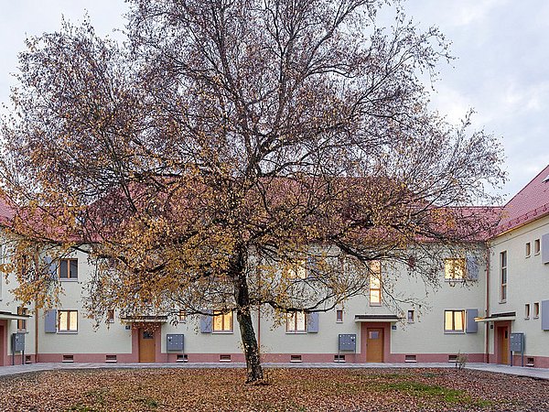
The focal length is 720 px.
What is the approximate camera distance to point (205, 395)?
16.6m

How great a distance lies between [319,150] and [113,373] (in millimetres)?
13019

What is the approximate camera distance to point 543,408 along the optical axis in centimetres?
1433

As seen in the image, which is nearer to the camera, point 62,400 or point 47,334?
point 62,400

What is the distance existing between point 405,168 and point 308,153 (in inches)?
95.5

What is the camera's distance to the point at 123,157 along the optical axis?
14.4 m

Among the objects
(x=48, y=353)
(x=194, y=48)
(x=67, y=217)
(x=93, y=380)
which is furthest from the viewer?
(x=48, y=353)

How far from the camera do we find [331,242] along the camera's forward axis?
16594 mm

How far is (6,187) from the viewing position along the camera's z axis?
1458 centimetres

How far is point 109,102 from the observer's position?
575 inches

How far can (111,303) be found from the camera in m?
15.2

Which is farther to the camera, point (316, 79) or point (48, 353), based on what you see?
point (48, 353)

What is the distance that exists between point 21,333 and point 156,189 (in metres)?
16.9

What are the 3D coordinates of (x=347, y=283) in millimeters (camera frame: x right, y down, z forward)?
(1837, 1952, 18266)

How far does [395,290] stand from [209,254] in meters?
19.1

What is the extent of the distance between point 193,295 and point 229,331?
46.7 ft

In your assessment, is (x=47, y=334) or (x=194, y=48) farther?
(x=47, y=334)

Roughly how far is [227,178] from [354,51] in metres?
4.84

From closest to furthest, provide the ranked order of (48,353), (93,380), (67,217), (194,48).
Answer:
(67,217) < (194,48) < (93,380) < (48,353)

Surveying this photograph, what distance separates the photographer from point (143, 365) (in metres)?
29.4

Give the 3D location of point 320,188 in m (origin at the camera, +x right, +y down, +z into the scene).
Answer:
(0.96, -0.37, 14.97)

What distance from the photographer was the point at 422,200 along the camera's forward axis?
1658 centimetres

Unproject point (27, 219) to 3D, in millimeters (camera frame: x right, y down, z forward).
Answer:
(-5027, 270, 14750)
